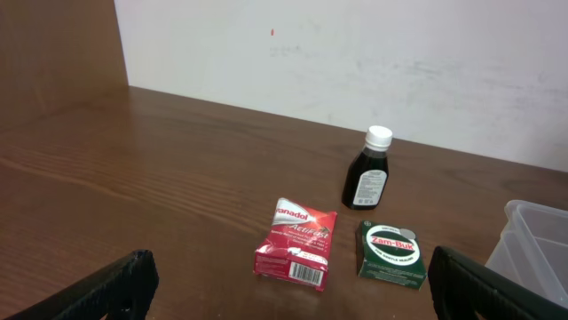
fingertips to the container at (529, 256) along approach axis (centimetres): 8.5
sideways alignment to the green Zam-Buk box at (389, 258) (centimetres): right by 10.3
tool tip to the red Panadol packet at (293, 252) (centimetres): 17.9
